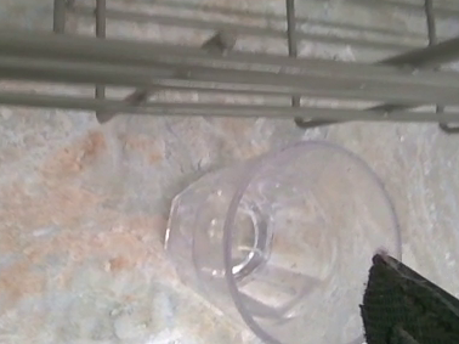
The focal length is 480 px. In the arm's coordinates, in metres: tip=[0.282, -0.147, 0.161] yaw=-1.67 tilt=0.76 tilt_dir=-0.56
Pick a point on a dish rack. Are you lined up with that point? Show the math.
Dish rack: pixel (199, 5)
Going straight down, the gripper lands at: (57, 240)
Gap right in the image ~ 0.078 m
Gap up in the image ~ 0.135 m
Image right, in the arm's axes = (cos(yaw), sin(yaw)) = (cos(-1.67), sin(-1.67)) = (-0.099, -0.995)
Image up, in the arm's axes = (-sin(yaw), cos(yaw)) = (0.995, -0.099)
Move = gap right * image right + gap up * image up = 0.078 * (-0.099, -0.995) + 0.135 * (0.995, -0.099) = (0.127, -0.091) m
Target = tip + move = (0.282, -0.147) + (0.127, -0.091) = (0.409, -0.238) m
Length of the move = sqrt(0.127**2 + (-0.091)**2) = 0.156 m
Lined up (within 0.02 m)? 0.156 >= 0.02, so no
